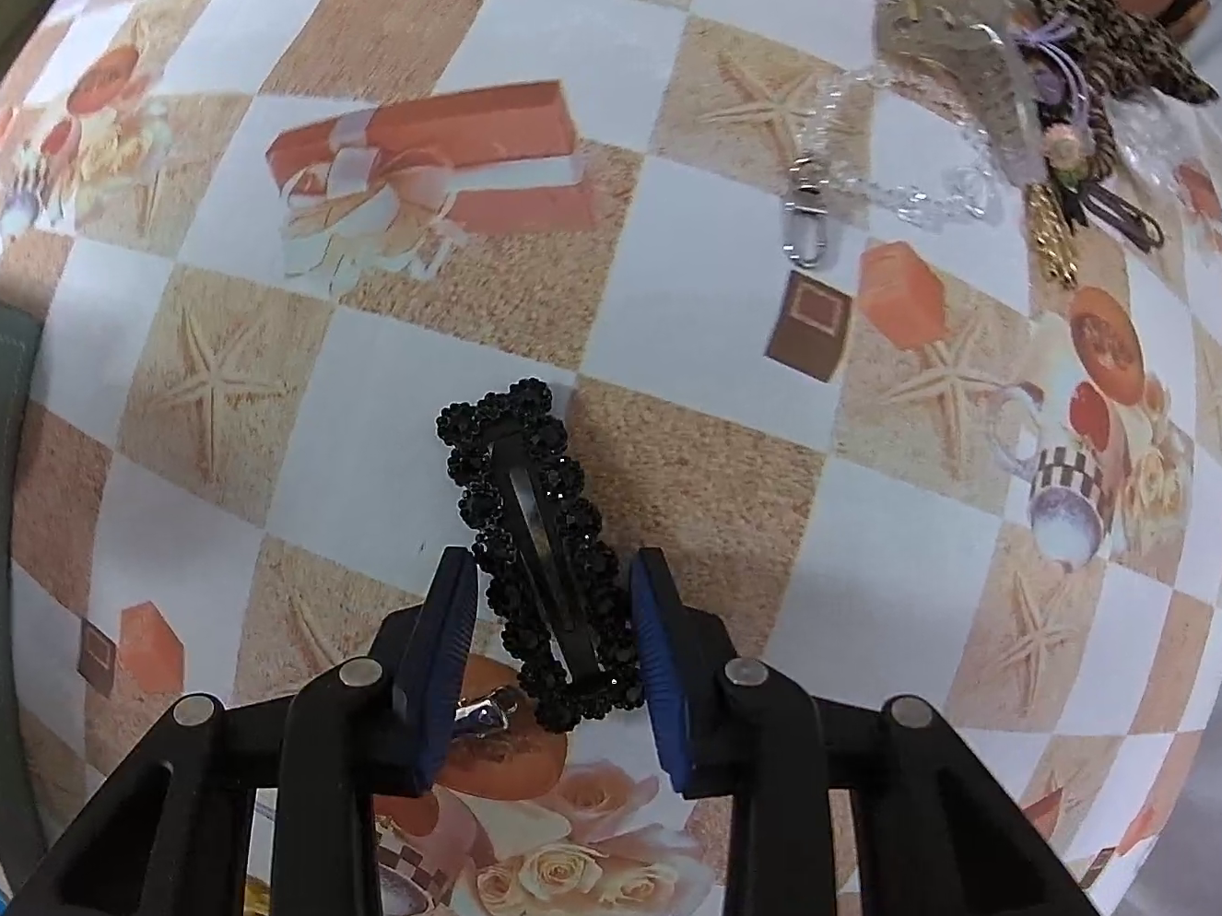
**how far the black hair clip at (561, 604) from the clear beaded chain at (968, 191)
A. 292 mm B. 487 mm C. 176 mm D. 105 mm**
C

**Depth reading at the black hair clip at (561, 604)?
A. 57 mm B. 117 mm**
B

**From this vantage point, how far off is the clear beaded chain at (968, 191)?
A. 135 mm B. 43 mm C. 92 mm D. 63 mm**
A

